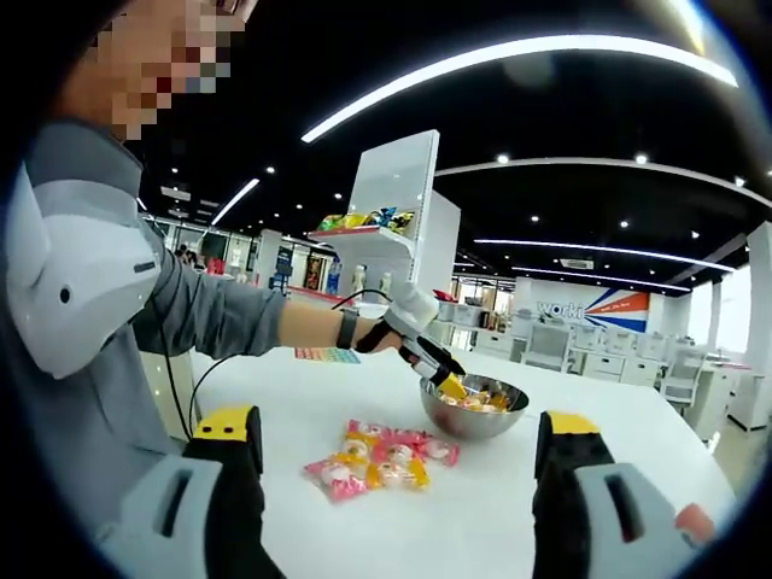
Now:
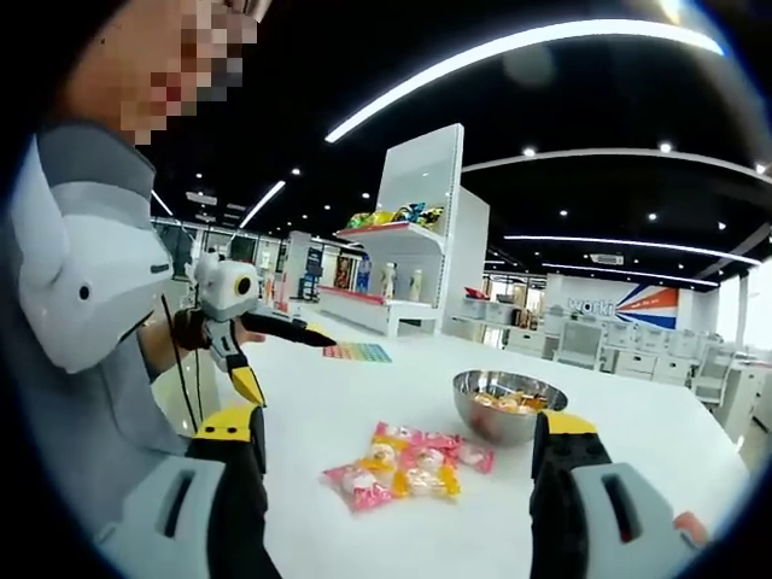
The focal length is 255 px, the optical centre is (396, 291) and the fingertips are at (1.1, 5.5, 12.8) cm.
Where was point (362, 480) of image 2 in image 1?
[339, 473]
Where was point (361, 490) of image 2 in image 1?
[338, 481]
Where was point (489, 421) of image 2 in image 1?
[454, 419]
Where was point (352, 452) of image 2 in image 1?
[327, 448]
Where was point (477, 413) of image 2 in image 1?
[442, 411]
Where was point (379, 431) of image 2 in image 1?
[352, 428]
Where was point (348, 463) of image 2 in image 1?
[325, 458]
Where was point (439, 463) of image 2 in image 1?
[409, 458]
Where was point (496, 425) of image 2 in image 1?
[461, 422]
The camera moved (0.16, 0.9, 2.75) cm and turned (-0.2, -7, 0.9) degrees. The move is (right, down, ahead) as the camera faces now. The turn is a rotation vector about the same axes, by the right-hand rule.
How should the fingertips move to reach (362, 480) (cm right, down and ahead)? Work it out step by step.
Match in image 1: (339, 473)
Lens distortion: too large to triangulate
Depth: about 21.2 cm
Right of the camera: about -3.6 cm
Down from the camera: about 20.0 cm
Offset = (right, down, depth) - fingertips = (-3.6, 20.0, 21.2) - (1.1, 5.5, 12.8) = (-4.7, 14.5, 8.4) cm
Between the fingers? no
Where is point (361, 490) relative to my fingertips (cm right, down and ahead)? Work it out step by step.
Match in image 1: (338, 481)
Lens distortion: too large to triangulate
Depth: about 20.0 cm
Right of the camera: about -3.7 cm
Down from the camera: about 20.4 cm
Offset = (right, down, depth) - fingertips = (-3.7, 20.4, 20.0) - (1.1, 5.5, 12.8) = (-4.8, 14.9, 7.2) cm
Between the fingers? no
